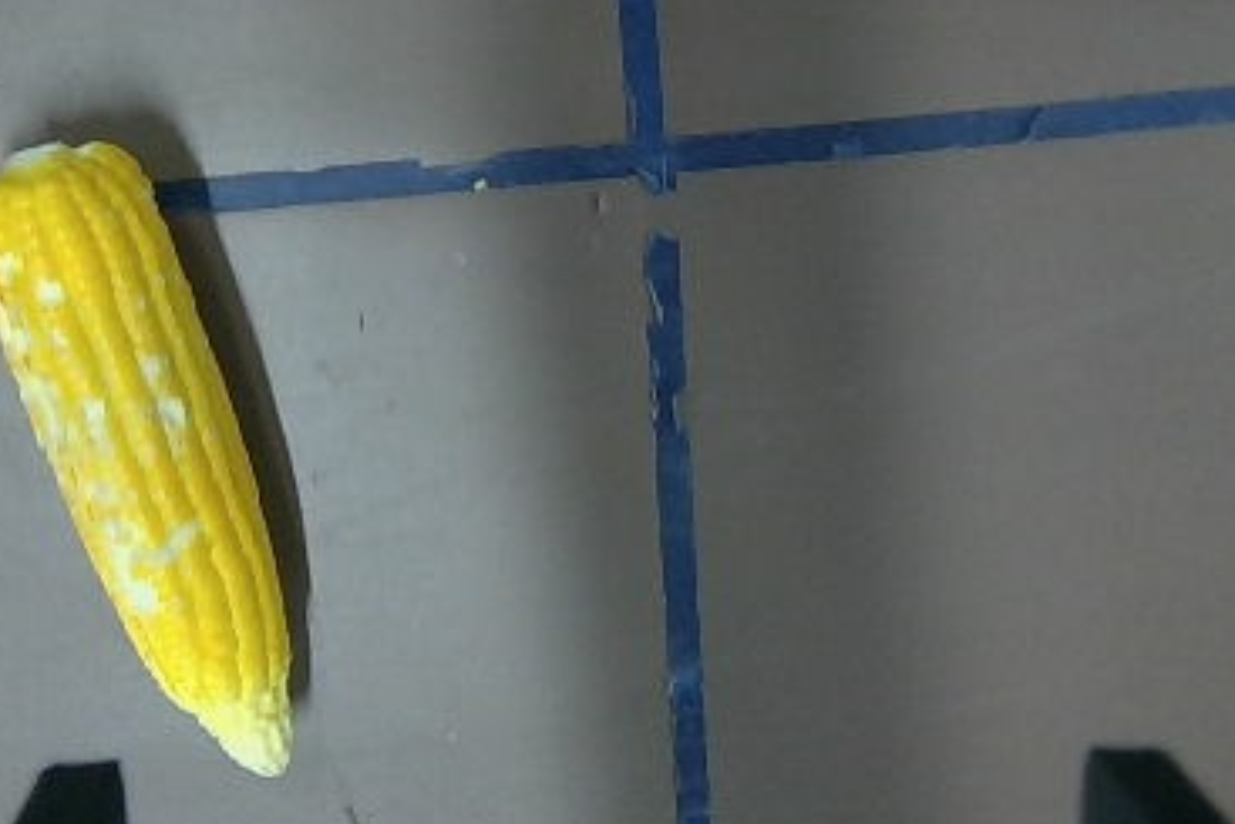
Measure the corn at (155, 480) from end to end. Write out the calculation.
Real span ≈ 17.2 cm
Endpoints: (31, 149), (266, 776)
Span in pixels = √((266 - 31)² + (776 - 149)²) = 670 px
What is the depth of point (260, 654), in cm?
38.3
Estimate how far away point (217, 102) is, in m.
0.376
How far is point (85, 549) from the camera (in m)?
0.375
